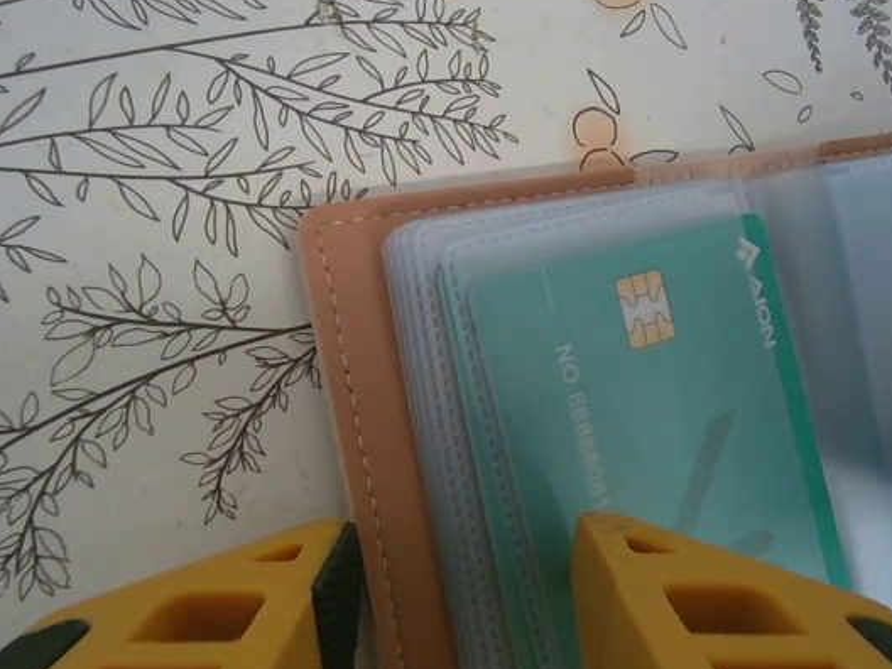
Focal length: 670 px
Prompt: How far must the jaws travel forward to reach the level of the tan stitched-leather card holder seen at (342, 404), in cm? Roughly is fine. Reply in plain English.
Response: The tan stitched-leather card holder seen at (342, 404) lies ahead of the gripper tips, along the gripper axis, by 1 centimetre.

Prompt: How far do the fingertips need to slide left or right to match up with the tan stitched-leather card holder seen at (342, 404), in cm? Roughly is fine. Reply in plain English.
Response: Compared with the fingertips, the tan stitched-leather card holder seen at (342, 404) sits off to the side by 2 centimetres to the left.

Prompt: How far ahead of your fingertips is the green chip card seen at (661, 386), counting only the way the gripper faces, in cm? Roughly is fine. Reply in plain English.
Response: Along the tool axis, the green chip card seen at (661, 386) sits beyond the tool tip by 2 centimetres.

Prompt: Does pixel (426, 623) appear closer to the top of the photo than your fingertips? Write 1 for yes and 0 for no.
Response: 0.

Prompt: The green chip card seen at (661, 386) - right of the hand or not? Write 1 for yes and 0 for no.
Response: 1

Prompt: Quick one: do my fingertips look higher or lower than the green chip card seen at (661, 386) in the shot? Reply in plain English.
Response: In the shot, the fingertips appear lower than the green chip card seen at (661, 386).

